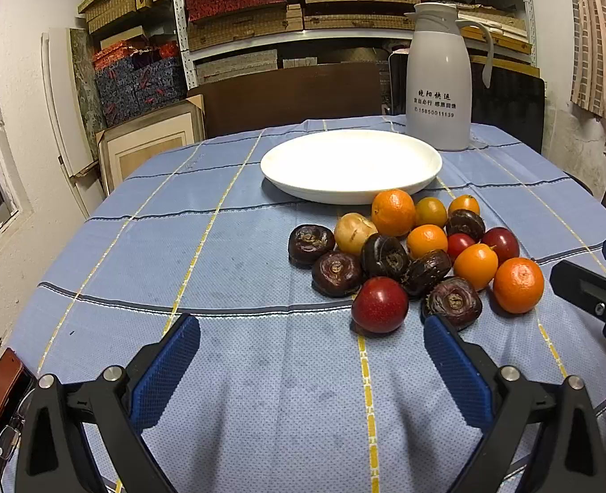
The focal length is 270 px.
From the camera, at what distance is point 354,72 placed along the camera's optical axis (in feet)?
3.413

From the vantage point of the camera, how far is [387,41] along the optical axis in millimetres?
1010

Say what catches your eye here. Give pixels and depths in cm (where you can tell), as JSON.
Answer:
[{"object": "white plate", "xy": [297, 182]}, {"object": "red fruit", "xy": [380, 304], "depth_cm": 16.6}]

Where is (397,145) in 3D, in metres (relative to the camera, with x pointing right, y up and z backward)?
(0.159, 0.170, -0.422)

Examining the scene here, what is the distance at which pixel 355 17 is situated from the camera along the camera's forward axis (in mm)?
893

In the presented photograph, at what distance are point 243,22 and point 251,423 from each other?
1339 millimetres

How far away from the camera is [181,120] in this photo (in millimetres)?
1083

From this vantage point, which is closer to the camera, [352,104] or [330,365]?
[330,365]

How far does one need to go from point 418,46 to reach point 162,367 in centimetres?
56.7

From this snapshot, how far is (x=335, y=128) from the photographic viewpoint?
0.597 m

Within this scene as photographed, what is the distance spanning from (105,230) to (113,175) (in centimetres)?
111.6

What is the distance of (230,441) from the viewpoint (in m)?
0.131

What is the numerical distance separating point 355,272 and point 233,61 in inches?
49.75

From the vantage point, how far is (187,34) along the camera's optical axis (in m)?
0.896

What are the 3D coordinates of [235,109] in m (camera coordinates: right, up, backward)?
(-0.313, 0.621, -1.115)

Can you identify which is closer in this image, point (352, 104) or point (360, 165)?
point (360, 165)

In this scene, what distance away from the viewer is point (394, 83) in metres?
1.044

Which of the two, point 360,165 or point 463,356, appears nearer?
point 463,356
